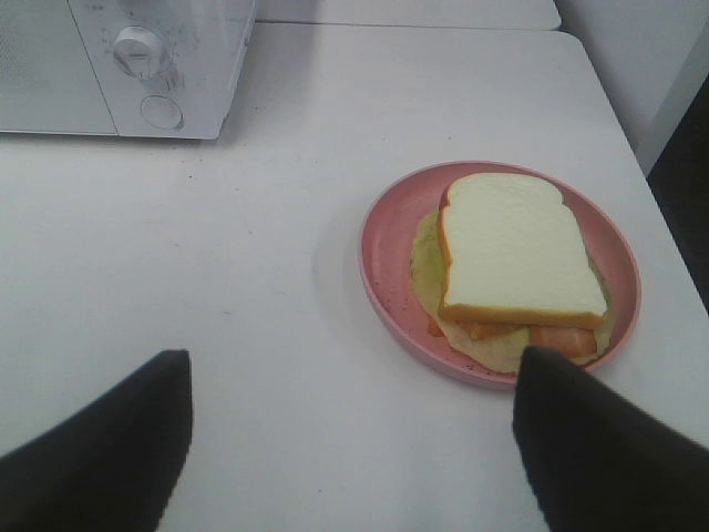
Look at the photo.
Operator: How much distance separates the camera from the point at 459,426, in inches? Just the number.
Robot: 14.2
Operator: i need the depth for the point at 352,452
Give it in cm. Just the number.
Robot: 34.9
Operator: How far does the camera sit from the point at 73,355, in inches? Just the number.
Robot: 15.4
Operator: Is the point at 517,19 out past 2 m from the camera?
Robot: No
